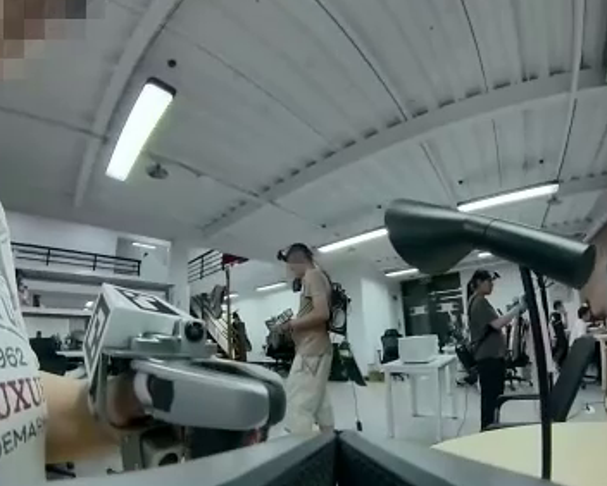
I wonder if point column 356, row 133 is further away from the camera than point column 544, row 285.

yep

Point column 152, row 147 or point column 231, row 173, which one's closer?

Point column 152, row 147, by the look of it.

How far is point column 385, row 111 from me, looking through this camera?

I'd say 2.2 m.

How far back from the lens is point column 169, row 88?

It's roughly 1.5 m from the lens.

What's the z-distance of point column 531, row 183 from the camera?

The depth is 2.8 m.

